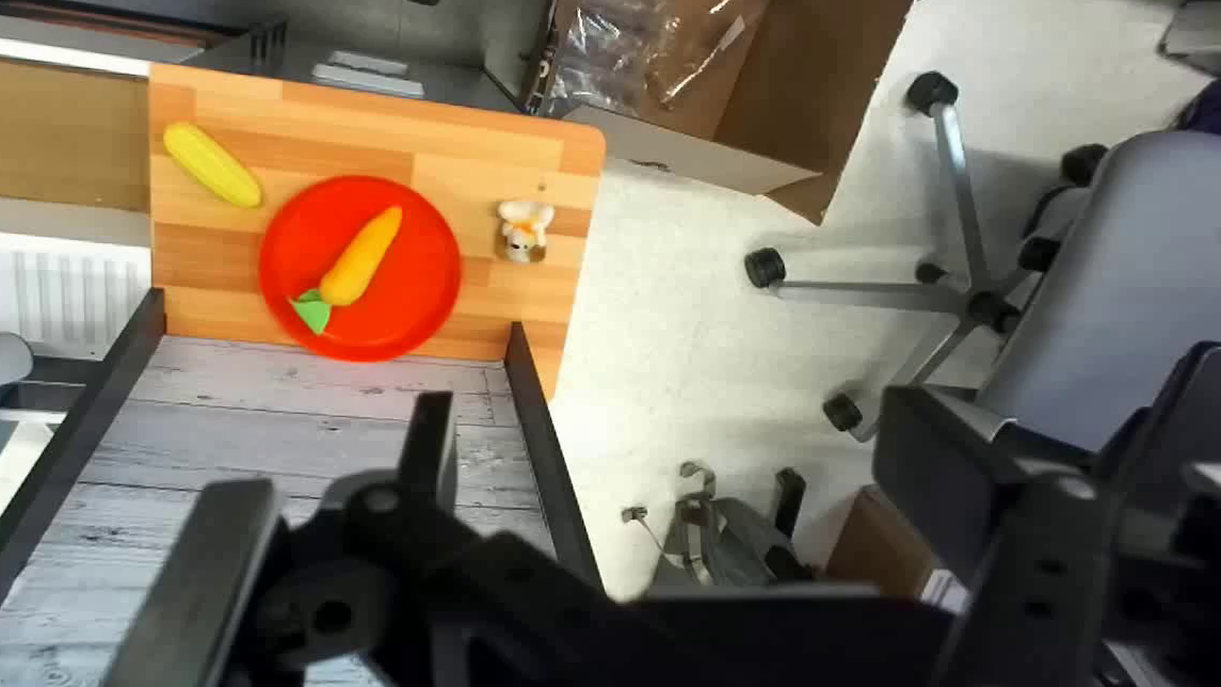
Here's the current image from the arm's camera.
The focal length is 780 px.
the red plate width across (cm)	18.1
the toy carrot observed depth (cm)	68.3
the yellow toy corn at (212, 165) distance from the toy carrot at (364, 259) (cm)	14.3
